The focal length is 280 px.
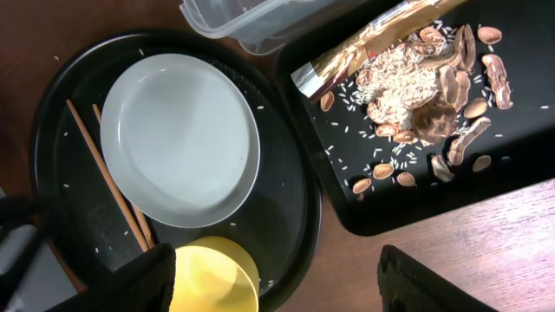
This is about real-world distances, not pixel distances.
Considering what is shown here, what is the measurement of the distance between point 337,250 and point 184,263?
0.599ft

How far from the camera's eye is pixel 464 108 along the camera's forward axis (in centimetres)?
24.8

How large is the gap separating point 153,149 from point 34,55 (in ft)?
0.63

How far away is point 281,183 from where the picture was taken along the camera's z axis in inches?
11.91

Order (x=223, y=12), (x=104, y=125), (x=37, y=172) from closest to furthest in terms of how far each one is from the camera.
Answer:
1. (x=223, y=12)
2. (x=104, y=125)
3. (x=37, y=172)

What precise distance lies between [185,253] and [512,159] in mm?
347

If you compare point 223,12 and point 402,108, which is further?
point 402,108

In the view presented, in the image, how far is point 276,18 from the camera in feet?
0.85

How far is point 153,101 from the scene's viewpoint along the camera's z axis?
31.0 centimetres

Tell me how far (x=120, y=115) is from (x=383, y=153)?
0.29 metres

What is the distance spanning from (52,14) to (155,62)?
15.8cm

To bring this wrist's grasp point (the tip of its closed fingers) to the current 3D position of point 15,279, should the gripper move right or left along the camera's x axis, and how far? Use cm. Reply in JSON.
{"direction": "left", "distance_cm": 18.0}

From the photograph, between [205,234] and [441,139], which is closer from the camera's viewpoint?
[441,139]

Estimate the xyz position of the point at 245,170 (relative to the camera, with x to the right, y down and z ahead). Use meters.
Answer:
(-0.032, 0.016, 0.305)

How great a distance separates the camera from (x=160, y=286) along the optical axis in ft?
0.28

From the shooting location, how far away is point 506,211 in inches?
10.43

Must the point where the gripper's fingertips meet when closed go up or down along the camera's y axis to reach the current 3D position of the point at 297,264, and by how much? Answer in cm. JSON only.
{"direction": "down", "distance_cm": 8.8}

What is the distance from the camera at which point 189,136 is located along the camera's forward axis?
31.2 cm

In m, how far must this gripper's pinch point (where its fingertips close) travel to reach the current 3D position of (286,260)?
0.24

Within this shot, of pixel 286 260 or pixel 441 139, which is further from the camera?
pixel 286 260

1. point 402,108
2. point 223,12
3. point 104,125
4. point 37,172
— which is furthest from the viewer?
point 37,172

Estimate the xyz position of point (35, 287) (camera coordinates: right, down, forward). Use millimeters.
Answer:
(-318, 175, 371)

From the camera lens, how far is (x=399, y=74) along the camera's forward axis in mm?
251

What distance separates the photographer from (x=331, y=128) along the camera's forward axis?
278 mm

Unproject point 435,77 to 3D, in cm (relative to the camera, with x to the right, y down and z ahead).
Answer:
(14.0, -6.8, 24.4)

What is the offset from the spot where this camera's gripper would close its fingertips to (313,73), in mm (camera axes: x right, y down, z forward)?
(34, -108, 154)

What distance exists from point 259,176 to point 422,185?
0.536ft
